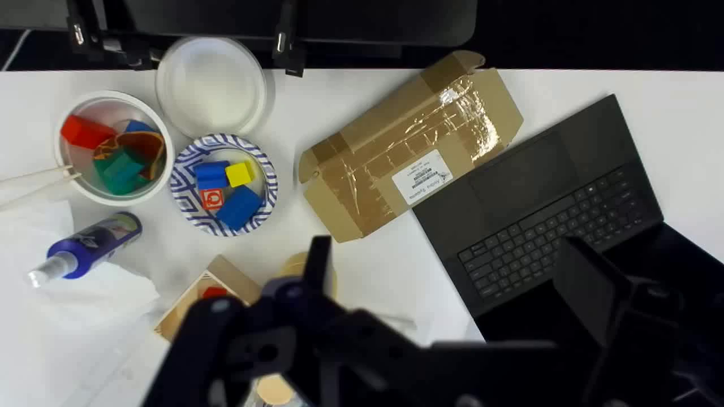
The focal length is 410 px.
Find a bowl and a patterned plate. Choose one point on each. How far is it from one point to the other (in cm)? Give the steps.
Bowl: pixel (108, 100), depth ≈ 54.2 cm
Patterned plate: pixel (184, 189), depth ≈ 58.5 cm
Gap in the image plane ≈ 14.0 cm
Depth gap = 58.5 - 54.2 = 4.3 cm
Total distance = sqrt(gap in the image plane^2 + depth gap^2) = sqrt(14.0^2 + 4.3^2) = 14.6 cm
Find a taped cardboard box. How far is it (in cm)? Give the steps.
Position in the image: (407, 142)
Edge pixels: (311, 205), (504, 85)
Span in pixels = sqrt((504 - 311)^2 + (205 - 85)^2) = 227 px
Physical span ≈ 30.8 cm
Depth = focal length * physical span / span in pixels = 410 * 30.8 / 227 = 55.6 cm
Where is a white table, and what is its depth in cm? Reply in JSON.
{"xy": [339, 96], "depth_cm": 59.3}
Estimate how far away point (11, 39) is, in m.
0.89
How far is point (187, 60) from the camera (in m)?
0.56
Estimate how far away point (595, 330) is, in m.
0.13
